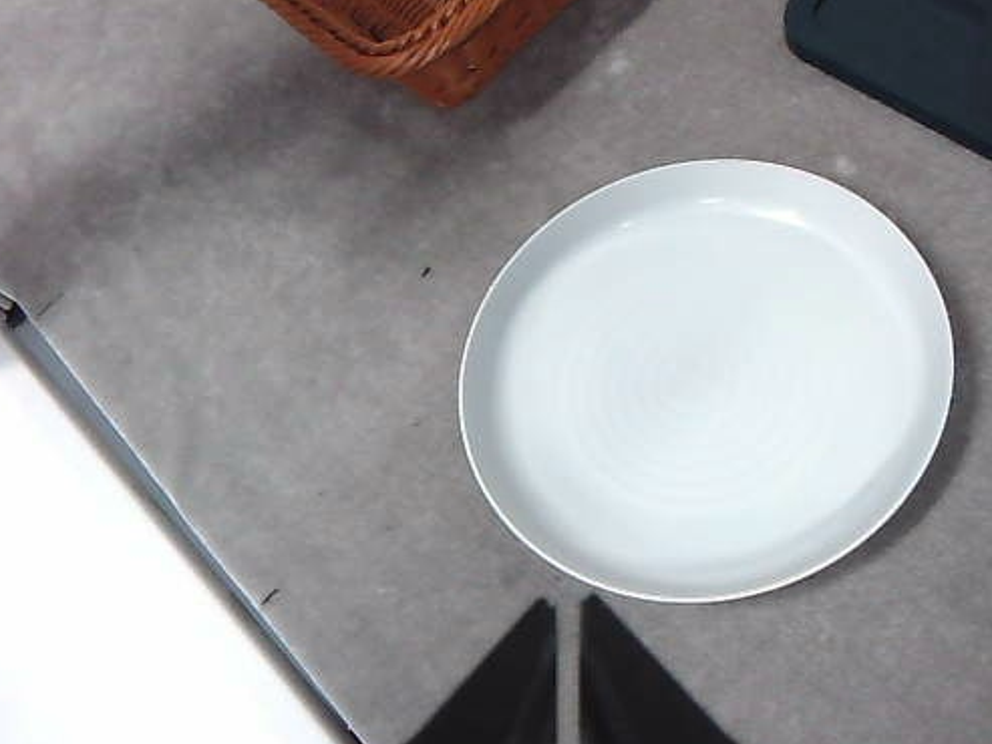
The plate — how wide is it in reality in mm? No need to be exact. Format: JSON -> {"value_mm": 185}
